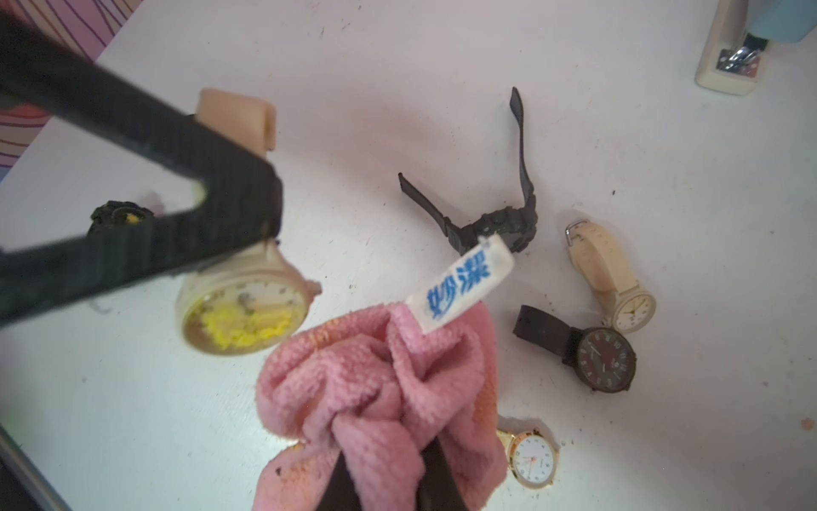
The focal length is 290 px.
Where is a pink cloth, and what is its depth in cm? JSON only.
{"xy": [367, 387], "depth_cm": 7.3}
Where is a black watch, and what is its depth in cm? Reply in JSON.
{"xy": [594, 350], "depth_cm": 19.6}
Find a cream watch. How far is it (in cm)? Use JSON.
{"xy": [597, 254], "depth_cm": 19.5}
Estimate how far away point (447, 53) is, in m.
0.298
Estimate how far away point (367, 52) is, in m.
0.315
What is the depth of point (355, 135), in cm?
28.8
